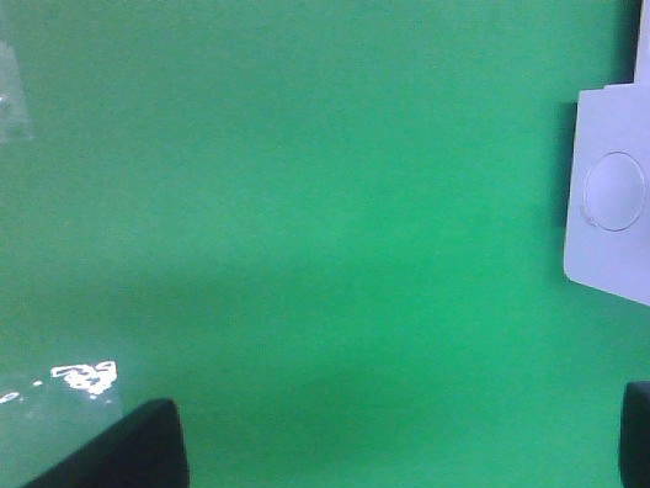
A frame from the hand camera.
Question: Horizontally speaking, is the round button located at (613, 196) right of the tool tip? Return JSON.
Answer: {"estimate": true}

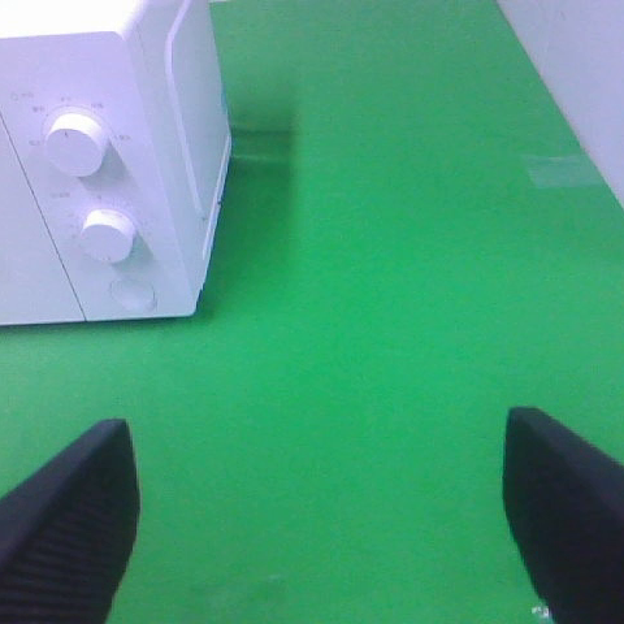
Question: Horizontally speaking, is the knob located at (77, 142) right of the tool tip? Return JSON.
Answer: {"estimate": false}

